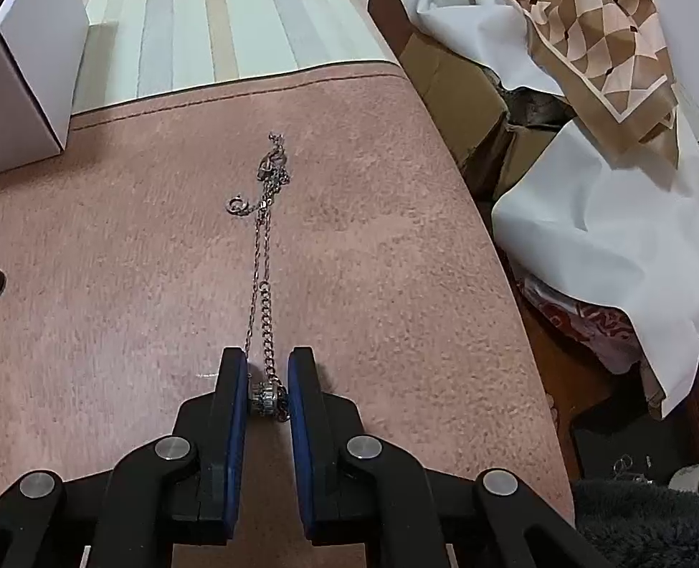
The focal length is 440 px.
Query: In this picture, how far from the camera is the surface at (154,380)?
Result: 128 millimeters
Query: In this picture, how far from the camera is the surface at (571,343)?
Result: 642 millimeters
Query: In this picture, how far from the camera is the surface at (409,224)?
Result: 162 millimeters
